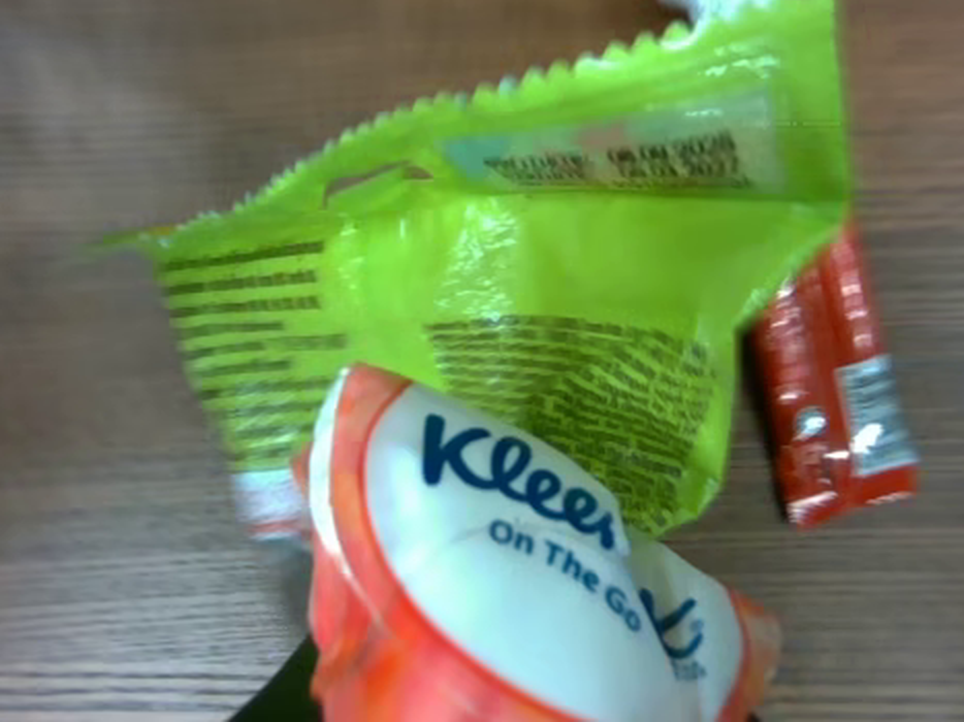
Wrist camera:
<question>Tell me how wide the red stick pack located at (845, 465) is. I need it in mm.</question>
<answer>32</answer>
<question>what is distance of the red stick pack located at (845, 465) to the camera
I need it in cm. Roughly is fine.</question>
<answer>17</answer>
